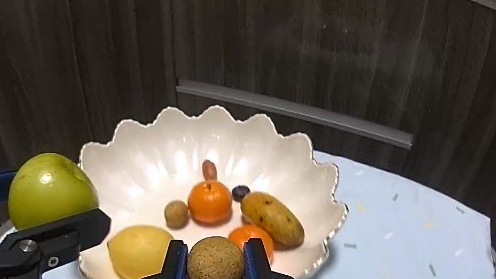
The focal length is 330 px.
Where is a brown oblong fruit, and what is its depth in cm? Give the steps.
Pixel: (272, 218)
Endpoints: (246, 195), (301, 243)
Span in the image = √((301 − 246)² + (243 − 195)²) = 73 px
Physical span ≈ 7.3 cm
Distance = focal length × physical span ÷ span in the image = 330 × 7.3 ÷ 73 = 33.0 cm
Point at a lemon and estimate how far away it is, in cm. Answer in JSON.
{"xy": [139, 253], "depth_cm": 26.1}
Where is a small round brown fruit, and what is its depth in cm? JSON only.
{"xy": [215, 266], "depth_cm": 10.6}
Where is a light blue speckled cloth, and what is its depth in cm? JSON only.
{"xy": [412, 254], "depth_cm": 30.8}
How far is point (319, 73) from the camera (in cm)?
63.9
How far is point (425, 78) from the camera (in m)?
0.529
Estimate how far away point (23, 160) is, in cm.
87.5
